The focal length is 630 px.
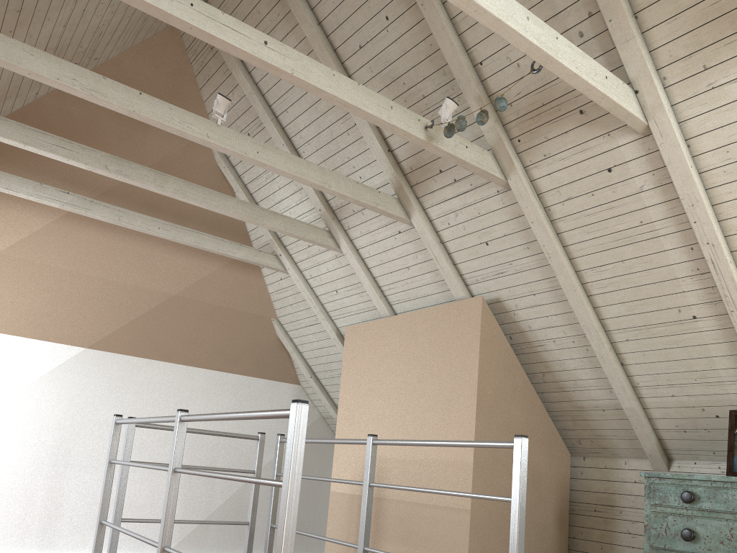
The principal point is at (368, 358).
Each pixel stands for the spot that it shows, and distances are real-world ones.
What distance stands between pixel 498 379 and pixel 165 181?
1821 millimetres

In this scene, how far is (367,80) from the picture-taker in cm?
276

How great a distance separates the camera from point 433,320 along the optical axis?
3.26m

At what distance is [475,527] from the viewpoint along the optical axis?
2.84 m

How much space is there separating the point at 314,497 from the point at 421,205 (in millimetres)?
2720

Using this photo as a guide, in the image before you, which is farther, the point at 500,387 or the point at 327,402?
the point at 327,402

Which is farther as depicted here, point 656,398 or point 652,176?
point 656,398

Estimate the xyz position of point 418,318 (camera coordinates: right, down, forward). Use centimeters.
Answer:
(27, -21, 336)

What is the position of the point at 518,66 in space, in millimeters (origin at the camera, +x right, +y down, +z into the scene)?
(543, -1057, 2290)

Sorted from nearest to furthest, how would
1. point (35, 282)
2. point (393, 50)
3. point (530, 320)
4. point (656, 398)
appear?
point (393, 50) → point (656, 398) → point (530, 320) → point (35, 282)

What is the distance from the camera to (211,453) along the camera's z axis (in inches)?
176

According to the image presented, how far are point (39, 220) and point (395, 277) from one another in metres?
2.00

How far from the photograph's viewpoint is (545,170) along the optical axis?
2473mm

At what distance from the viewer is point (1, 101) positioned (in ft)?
9.82

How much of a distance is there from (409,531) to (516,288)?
4.24 ft

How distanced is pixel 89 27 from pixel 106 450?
2437 millimetres

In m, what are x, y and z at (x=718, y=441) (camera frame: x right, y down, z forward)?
(1.51, 0.35, 2.73)

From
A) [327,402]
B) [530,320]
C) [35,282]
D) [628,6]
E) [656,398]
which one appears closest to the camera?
[628,6]

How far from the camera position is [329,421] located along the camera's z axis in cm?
500

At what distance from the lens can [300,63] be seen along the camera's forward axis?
2009mm

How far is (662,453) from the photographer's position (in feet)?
9.67

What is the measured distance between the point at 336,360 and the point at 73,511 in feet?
6.25

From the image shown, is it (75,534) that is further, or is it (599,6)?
(75,534)
